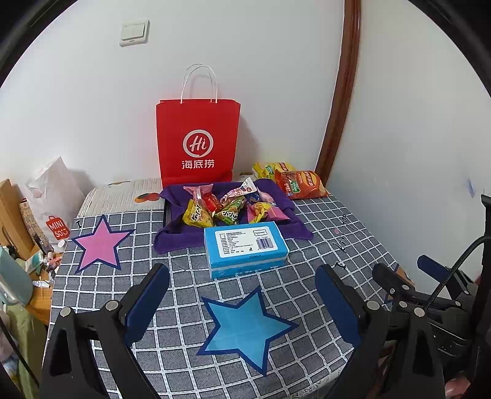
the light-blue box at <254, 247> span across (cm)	10.1
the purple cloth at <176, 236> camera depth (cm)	38.1
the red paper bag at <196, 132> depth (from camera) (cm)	46.5
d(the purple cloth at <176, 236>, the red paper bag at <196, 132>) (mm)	279
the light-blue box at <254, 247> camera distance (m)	0.355
